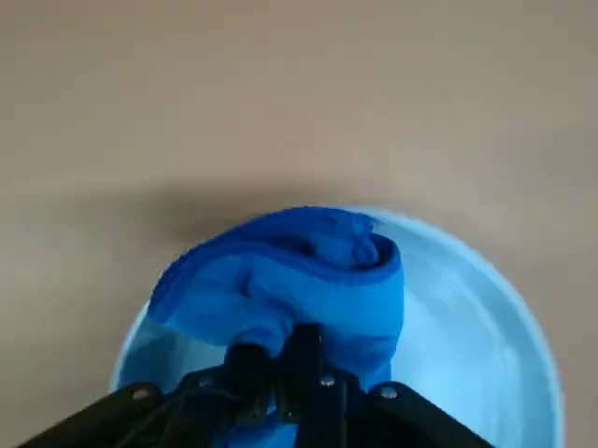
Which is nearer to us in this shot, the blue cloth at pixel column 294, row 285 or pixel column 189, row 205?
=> blue cloth at pixel column 294, row 285
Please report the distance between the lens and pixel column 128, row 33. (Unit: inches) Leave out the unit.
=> 7.0
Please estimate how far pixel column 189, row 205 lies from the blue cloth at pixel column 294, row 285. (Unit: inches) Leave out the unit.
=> 3.0
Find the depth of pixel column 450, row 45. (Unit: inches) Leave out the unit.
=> 6.9
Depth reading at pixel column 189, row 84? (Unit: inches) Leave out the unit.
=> 7.0
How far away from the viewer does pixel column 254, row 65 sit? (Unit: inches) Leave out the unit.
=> 7.0
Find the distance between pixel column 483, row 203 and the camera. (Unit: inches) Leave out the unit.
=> 7.0
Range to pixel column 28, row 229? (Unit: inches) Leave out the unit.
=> 7.2
